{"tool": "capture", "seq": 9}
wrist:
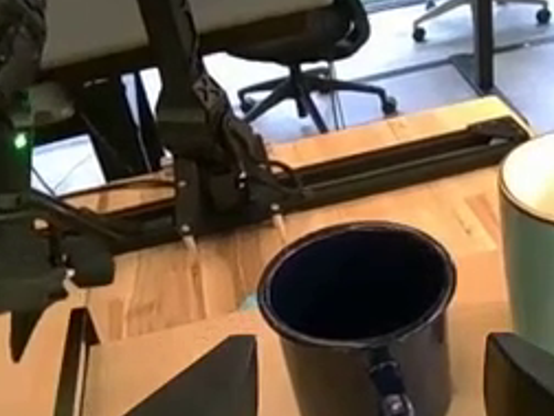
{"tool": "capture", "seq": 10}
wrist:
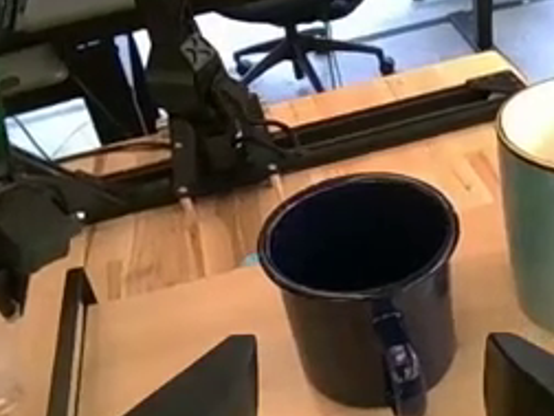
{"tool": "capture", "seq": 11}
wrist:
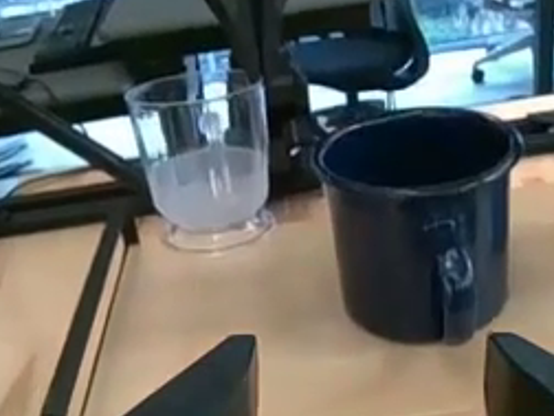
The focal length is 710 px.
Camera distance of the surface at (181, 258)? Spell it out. Four hundred sixty-nine millimetres.
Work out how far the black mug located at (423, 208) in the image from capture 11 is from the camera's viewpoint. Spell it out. Three hundred nine millimetres.
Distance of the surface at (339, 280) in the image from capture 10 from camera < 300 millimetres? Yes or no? No.
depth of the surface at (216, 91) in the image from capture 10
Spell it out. Seven hundred eighty-five millimetres.
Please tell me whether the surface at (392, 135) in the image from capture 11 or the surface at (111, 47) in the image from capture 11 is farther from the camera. The surface at (111, 47) in the image from capture 11.
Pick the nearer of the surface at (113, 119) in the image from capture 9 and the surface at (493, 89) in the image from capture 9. The surface at (113, 119) in the image from capture 9.
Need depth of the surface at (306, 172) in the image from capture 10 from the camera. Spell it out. Eight hundred sixty-three millimetres.
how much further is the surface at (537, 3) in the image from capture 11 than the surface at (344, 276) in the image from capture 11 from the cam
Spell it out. Two thousand eight hundred twenty-six millimetres.
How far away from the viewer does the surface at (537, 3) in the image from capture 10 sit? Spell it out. Three thousand four hundred forty-five millimetres.
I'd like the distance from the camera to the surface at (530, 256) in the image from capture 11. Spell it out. Four hundred eight millimetres.
